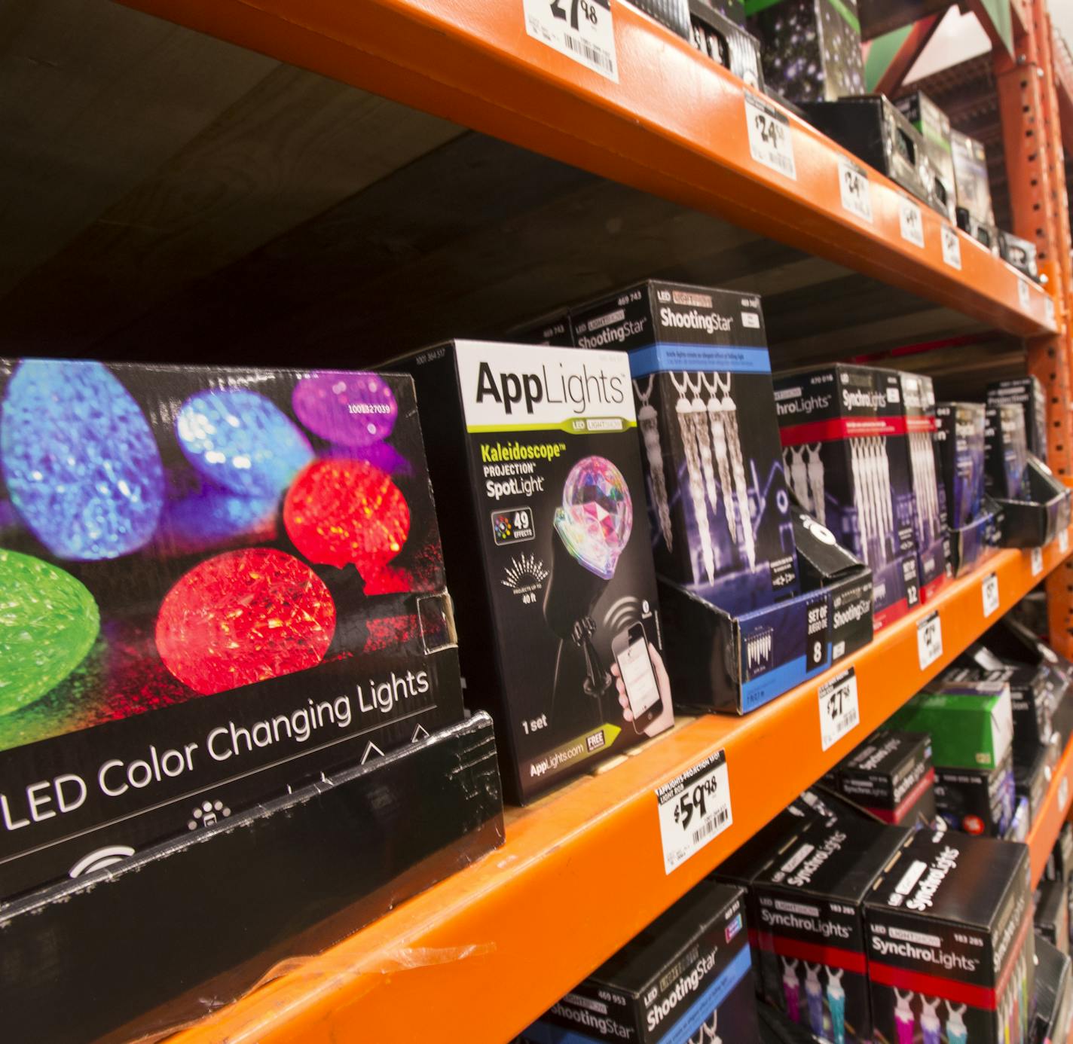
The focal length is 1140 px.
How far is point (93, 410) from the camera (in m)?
0.565
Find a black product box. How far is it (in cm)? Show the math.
Position in the image: (544, 551)
Endpoints: (508, 344), (582, 770)
Size in the image = sqrt((582 - 508)^2 + (770 - 344)^2) = 432 px
Real size ≈ 29.5 cm
Distance = focal length * real size / size in the image = 1140 * 29.5 / 432 = 77.8 cm
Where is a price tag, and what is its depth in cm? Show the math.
Position in the image: (693, 809)
Endpoints: (665, 870), (721, 751)
Size in the image = sqrt((721 - 665)^2 + (870 - 751)^2) = 132 px
Real size ≈ 9.2 cm
Distance = focal length * real size / size in the image = 1140 * 9.2 / 132 = 79.5 cm
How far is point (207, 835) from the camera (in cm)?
56.4
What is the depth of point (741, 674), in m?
0.880
